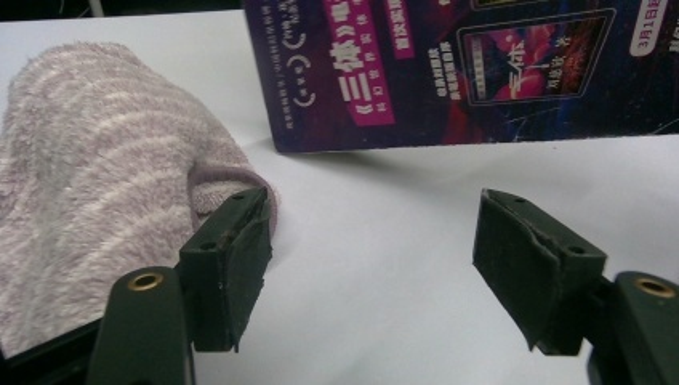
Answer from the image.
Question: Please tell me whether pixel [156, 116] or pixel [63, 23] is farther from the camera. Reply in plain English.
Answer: I think pixel [63, 23].

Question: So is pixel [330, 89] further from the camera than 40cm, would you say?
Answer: nope

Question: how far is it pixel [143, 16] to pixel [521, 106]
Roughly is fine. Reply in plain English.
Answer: The distance is about 37cm.

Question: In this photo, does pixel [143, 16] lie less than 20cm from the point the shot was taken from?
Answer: nope

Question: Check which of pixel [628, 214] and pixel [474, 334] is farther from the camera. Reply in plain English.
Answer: Pixel [628, 214] is further away.

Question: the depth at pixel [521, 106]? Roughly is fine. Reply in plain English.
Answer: Pixel [521, 106] sits about 19cm away.

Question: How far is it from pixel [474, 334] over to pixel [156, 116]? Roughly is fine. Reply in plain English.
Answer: roughly 18cm

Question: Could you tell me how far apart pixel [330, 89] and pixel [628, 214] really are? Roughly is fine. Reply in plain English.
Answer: Roughly 25cm.

